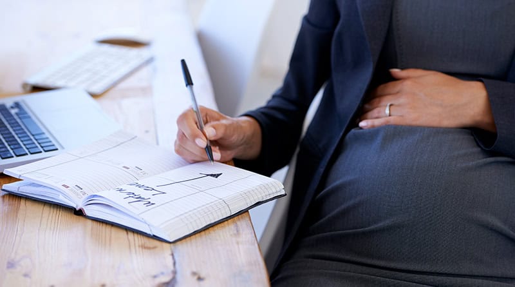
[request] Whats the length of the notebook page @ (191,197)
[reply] about 23.5 cm
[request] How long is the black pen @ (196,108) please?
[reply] about 14.0 cm
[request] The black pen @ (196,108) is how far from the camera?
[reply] about 116.5 cm
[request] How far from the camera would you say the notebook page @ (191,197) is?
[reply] about 103.4 cm
